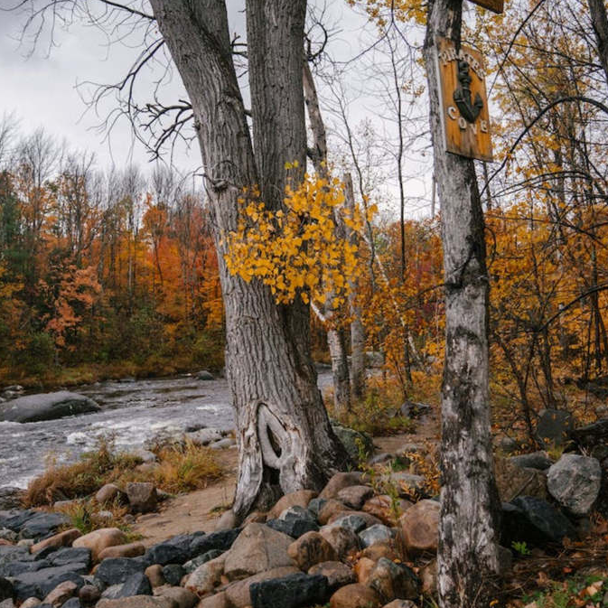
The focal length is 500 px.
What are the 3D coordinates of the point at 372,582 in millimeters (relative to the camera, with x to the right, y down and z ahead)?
(413, 1674, 2984)

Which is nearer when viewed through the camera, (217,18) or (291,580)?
(291,580)

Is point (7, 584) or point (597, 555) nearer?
point (597, 555)

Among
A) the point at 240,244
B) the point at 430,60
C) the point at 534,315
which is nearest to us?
the point at 430,60

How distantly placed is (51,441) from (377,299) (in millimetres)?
7907

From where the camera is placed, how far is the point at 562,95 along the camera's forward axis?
6839mm

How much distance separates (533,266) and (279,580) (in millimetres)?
4438

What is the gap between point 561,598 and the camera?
247 cm

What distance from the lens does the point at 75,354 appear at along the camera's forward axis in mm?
24921

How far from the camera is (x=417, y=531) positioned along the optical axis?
11.2 ft

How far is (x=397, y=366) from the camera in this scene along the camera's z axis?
35.7ft

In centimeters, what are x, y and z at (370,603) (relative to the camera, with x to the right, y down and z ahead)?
(38, 173, 285)

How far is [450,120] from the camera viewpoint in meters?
2.75

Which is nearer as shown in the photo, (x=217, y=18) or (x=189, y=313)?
(x=217, y=18)

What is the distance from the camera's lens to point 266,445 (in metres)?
5.13

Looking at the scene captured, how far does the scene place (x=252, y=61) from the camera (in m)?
5.64

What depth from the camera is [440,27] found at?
285cm

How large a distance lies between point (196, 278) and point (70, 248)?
7.71 meters

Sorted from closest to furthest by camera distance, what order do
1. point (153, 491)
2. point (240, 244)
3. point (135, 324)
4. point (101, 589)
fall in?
point (101, 589) → point (240, 244) → point (153, 491) → point (135, 324)

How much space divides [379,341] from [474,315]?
7786mm

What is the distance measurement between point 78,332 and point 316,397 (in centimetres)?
2350

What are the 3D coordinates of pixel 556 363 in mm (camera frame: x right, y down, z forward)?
(3784, 892, 7414)

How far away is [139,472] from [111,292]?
23.1m
